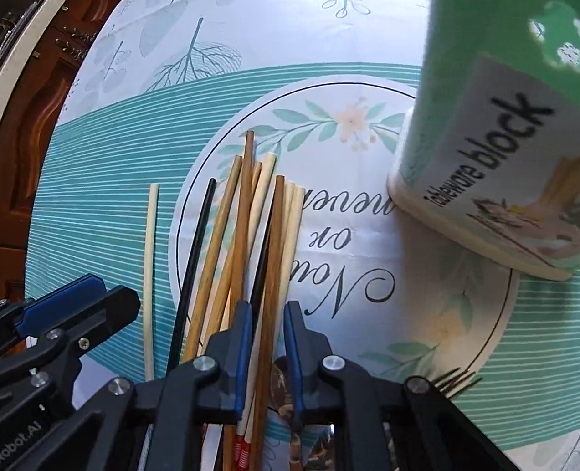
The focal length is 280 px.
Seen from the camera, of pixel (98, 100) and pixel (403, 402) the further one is pixel (98, 100).
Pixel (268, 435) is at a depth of 13 centimeters.
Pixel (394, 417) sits 7 centimeters from the camera.
